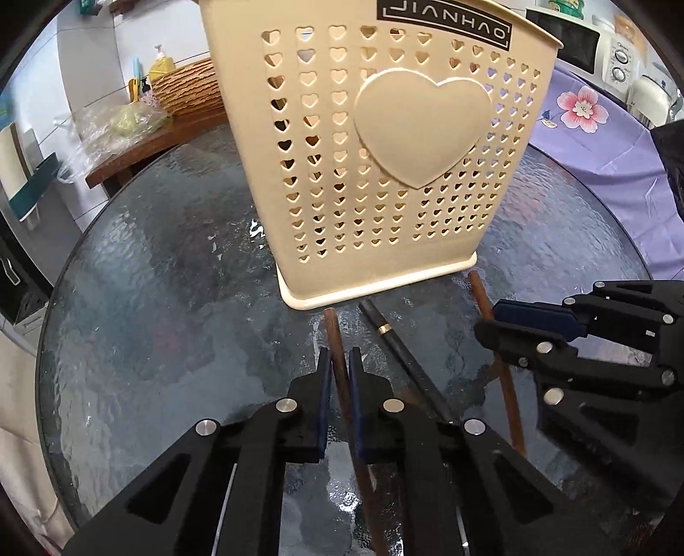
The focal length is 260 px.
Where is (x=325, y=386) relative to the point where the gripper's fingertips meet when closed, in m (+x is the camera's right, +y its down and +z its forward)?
(-0.006, 0.002, -0.038)

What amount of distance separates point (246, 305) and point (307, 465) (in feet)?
0.32

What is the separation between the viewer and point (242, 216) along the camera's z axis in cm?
20.5

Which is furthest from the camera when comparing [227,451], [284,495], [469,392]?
[469,392]

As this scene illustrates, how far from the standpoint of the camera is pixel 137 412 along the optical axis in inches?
4.24

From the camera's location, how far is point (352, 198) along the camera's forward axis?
0.10 meters

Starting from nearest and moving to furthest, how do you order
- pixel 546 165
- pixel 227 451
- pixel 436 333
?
1. pixel 227 451
2. pixel 436 333
3. pixel 546 165

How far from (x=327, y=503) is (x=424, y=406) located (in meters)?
0.07

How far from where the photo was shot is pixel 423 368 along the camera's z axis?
0.13 m

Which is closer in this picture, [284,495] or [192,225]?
[284,495]

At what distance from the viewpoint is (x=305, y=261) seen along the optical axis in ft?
0.40

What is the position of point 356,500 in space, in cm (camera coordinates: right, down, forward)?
(0.7, 9.5, 8.9)

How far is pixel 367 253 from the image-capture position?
12.8cm

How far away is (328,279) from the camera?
0.449 ft

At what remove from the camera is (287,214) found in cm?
9.5

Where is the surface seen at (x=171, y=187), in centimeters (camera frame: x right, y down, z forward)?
(-20.6, -12.1, 25.2)

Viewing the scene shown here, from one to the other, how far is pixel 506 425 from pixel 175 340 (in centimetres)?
19.7

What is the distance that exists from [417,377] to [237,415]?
0.09m

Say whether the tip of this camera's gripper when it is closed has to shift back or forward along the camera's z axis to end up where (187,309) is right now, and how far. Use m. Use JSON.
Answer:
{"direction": "forward", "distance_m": 0.021}

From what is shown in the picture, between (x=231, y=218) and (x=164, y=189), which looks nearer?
(x=231, y=218)

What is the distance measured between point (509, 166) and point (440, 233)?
0.05m

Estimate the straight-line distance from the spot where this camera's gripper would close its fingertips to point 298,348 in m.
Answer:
0.02

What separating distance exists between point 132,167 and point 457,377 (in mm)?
749

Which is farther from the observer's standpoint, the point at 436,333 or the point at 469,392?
the point at 436,333

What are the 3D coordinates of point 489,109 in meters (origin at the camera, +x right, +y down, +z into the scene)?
(0.057, -0.068, 0.072)

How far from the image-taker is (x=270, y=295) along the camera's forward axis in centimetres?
15.7

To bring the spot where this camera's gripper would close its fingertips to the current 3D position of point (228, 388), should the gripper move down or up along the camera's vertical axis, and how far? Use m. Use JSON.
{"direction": "down", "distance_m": 0.018}
